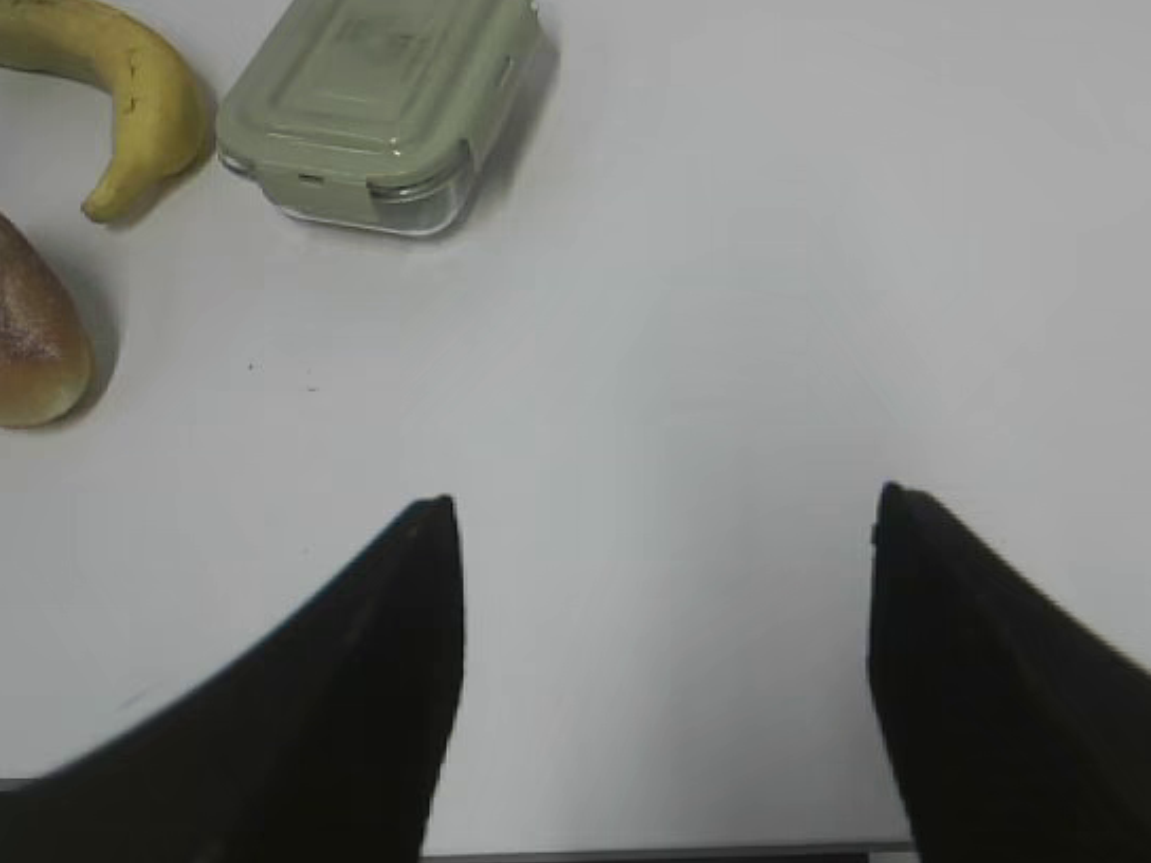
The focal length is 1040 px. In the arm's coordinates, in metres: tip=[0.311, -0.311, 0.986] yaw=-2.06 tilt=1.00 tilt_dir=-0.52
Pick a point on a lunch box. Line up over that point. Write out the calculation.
Lunch box: at (377, 75)
Going straight down, the gripper lands at: (616, 843)
Error right in the picture ≈ -0.097 m
Error up in the picture ≈ 0.268 m
Picture right, in the arm's axes = (cos(yaw), sin(yaw)) = (cos(-2.06), sin(-2.06)) = (-0.470, -0.883)
Picture up, in the arm's axes = (-sin(yaw), cos(yaw)) = (0.883, -0.470)
Move = error right × picture right + error up × picture up = -0.097 × (-0.470, -0.883) + 0.268 × (0.883, -0.470) = (0.282, -0.040) m
Target = tip + move = (0.311, -0.311) + (0.282, -0.040) = (0.593, -0.351) m
Distance to move = √(0.282² + (-0.040)²) = 0.285 m
Lined up to begin with (within 0.02 m)? 0.285 ≥ 0.02, so no
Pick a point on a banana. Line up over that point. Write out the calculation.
Banana: at (123, 83)
Going straight down, the gripper lands at: (616, 843)
Error right in the picture ≈ -0.210 m
Error up in the picture ≈ 0.292 m
Picture right, in the arm's axes = (cos(yaw), sin(yaw)) = (cos(-2.06), sin(-2.06)) = (-0.470, -0.883)
Picture up, in the arm's axes = (-sin(yaw), cos(yaw)) = (0.883, -0.470)
Move = error right × picture right + error up × picture up = -0.210 × (-0.470, -0.883) + 0.292 × (0.883, -0.470) = (0.357, 0.048) m
Target = tip + move = (0.311, -0.311) + (0.357, 0.048) = (0.668, -0.263) m
Distance to move = √(0.357² + 0.048²) = 0.360 m
Lined up to begin with (within 0.02 m)? 0.360 ≥ 0.02, so no
